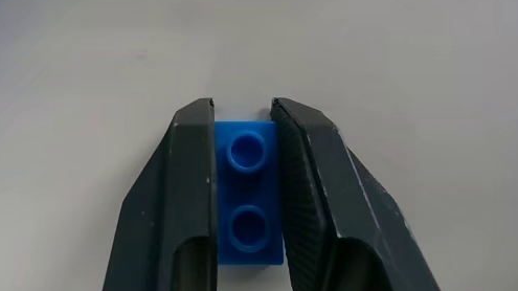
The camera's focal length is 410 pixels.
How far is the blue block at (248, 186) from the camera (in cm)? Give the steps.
Actual size ≈ 3.0 cm
Edges: (247, 120), (251, 264)
Size in the image = √((251 - 247)² + (264 - 120)²) = 144 px
Depth = focal length × actual size / size in the image = 410 × 3.0 / 144 = 8.5 cm
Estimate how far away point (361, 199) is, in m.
0.064
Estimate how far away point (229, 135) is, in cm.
9.1
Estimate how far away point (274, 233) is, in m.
0.085
